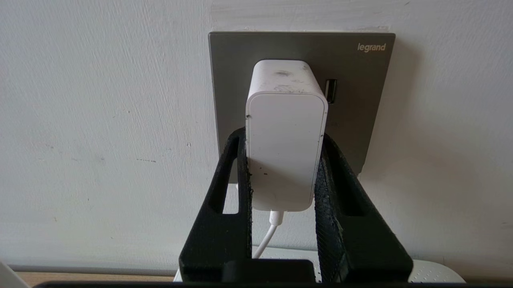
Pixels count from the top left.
[INFO] larger camera distance the dark grey wall socket at 361,80 or the white adapter at 285,136: dark grey wall socket
[INFO] the white adapter at 285,136 max extent (inches): 2.8
[INFO] direct distance the dark grey wall socket at 361,80–the white adapter at 285,136 (inches): 2.3
[INFO] the white adapter at 285,136 span across (inches): 1.2
